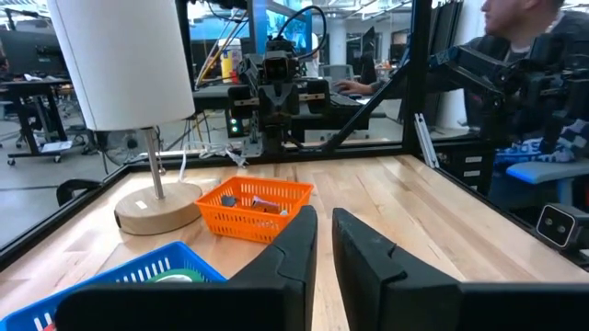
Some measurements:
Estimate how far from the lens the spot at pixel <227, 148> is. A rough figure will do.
82 centimeters.

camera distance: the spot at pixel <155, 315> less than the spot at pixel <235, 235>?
Yes.

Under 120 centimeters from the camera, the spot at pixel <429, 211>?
Yes.

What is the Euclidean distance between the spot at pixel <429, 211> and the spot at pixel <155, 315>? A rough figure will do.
53 centimeters.

